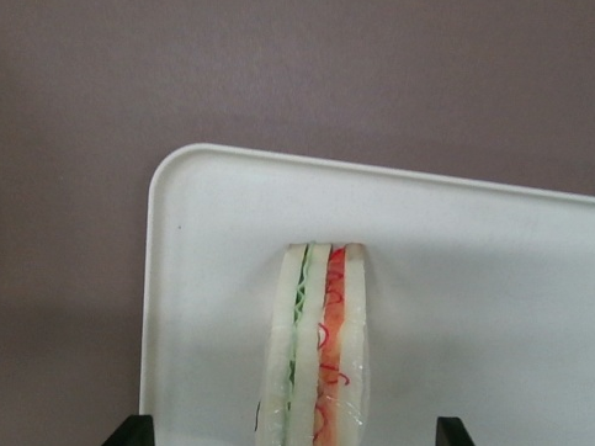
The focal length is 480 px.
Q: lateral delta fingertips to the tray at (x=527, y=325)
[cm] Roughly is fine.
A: right: 14 centimetres
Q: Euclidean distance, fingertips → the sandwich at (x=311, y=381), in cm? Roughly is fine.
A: 7 centimetres
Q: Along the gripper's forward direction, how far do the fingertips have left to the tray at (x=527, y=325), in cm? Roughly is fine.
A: 14 centimetres
